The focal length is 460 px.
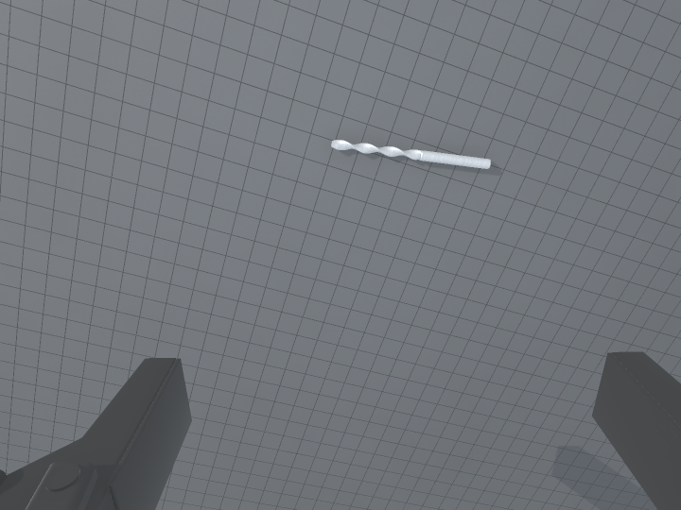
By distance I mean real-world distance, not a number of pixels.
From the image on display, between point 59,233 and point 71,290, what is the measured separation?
2.4cm

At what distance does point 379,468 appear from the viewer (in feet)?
0.764

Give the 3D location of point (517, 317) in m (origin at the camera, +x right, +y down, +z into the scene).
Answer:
(0.078, 0.028, 0.203)

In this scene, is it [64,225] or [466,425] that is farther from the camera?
[466,425]

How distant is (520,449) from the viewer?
233 millimetres

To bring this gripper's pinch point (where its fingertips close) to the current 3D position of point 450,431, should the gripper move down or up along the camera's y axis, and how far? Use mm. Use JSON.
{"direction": "down", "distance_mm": 57}

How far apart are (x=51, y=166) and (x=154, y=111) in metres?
0.044

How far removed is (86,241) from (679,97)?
0.230m

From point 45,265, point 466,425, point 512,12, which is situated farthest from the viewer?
point 466,425

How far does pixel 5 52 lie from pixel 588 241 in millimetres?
225

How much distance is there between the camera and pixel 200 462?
0.735 feet

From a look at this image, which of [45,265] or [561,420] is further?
[561,420]

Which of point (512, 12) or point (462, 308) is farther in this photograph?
point (462, 308)

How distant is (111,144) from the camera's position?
165 mm

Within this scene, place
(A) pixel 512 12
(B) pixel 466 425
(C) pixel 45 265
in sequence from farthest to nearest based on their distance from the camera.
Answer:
(B) pixel 466 425 > (C) pixel 45 265 > (A) pixel 512 12

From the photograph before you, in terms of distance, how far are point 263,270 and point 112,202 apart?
6.2 centimetres

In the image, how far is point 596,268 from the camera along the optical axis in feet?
0.642

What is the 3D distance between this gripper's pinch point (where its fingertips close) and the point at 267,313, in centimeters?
10.3

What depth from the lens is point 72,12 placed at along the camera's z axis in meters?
0.149

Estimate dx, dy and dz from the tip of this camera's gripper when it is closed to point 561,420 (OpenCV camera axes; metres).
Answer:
(0.098, 0.053, 0.126)

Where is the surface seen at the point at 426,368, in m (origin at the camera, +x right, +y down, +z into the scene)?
(0.039, 0.052, 0.211)

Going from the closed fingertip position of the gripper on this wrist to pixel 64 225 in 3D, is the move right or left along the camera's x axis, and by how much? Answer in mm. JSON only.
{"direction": "left", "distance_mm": 116}

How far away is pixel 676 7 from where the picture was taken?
15.8 cm

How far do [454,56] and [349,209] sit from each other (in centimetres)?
6.6

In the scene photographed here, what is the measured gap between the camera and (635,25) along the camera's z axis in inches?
6.29

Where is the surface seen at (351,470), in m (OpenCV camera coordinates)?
(0.005, 0.109, 0.232)

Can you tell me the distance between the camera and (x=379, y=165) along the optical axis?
17.3cm
